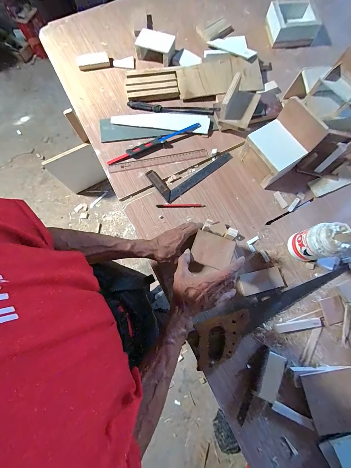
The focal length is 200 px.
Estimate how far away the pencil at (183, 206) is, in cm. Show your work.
Edge pixels: (156, 206), (205, 206)
True span parallel to the image plane ≈ 14.2 cm
Span in the image = 205 - 156 = 49 px
Depth = focal length × true span / span in the image = 200 × 14.2 / 49 = 58.0 cm
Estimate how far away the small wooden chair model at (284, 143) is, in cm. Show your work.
Edge pixels: (248, 171), (312, 113)
True span parallel to the image plane ≈ 23.0 cm
Span in the image = √((312 - 248)² + (171 - 113)²) = 86 px
Depth = focal length × true span / span in the image = 200 × 23.0 / 86 = 53.5 cm
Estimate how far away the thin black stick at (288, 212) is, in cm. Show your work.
Edge pixels: (265, 225), (314, 199)
True span parallel to the image plane ≈ 16.1 cm
Span in the image = √((314 - 265)² + (225 - 199)²) = 55 px
Depth = focal length × true span / span in the image = 200 × 16.1 / 55 = 58.5 cm
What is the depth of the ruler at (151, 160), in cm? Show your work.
Edge pixels: (108, 168), (207, 152)
True span parallel to the image plane ≈ 30.6 cm
Span in the image = √((207 - 108)² + (168 - 152)²) = 100 px
Depth = focal length × true span / span in the image = 200 × 30.6 / 100 = 61.2 cm
